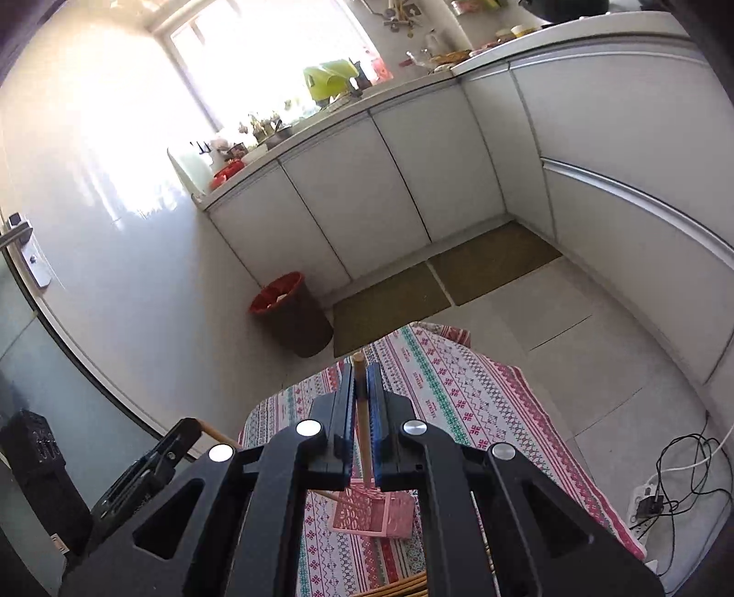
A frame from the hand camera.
Which is farther away in this picture, point (359, 250) or point (210, 254)?
point (359, 250)
Please report the distance between the lens and point (221, 85).
roughly 120.0 centimeters
Between point (313, 181) and point (221, 85), what's the distance?
roughly 112.2 centimeters
Tell me how far into the scene point (279, 156) sits, measured from the camera.
roughly 96.5 centimeters
